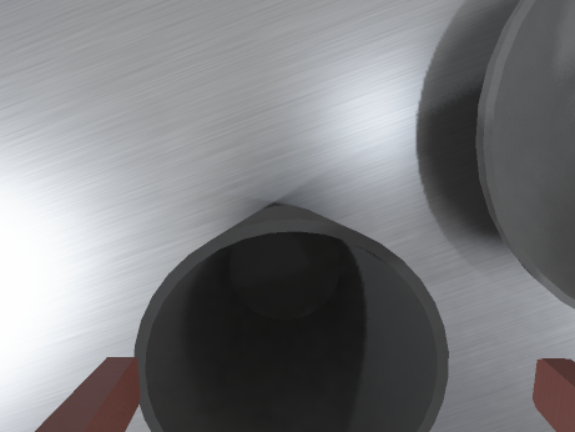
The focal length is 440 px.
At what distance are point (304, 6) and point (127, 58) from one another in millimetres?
77

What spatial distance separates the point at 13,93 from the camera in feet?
0.614

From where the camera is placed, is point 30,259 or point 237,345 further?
point 30,259

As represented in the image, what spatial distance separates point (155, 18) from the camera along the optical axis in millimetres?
183

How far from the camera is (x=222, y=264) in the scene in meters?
0.184

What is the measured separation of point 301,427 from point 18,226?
0.152 metres

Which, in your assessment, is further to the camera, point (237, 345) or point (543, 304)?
point (543, 304)

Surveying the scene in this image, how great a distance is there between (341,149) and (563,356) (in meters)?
0.150

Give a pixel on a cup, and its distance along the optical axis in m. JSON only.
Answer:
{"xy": [291, 340], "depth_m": 0.189}

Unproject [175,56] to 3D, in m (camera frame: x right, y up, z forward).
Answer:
(-0.047, 0.067, 0.186)

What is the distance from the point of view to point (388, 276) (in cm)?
12.8

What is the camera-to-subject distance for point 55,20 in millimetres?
182

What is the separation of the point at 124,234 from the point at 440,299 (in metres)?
0.151

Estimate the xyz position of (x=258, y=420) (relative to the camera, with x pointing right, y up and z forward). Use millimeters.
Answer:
(-9, -67, 144)

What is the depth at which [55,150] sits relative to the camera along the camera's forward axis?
19.2 centimetres

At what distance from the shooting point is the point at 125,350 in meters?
0.210

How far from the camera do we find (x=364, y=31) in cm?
18.6

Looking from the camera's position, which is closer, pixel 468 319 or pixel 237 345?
pixel 237 345
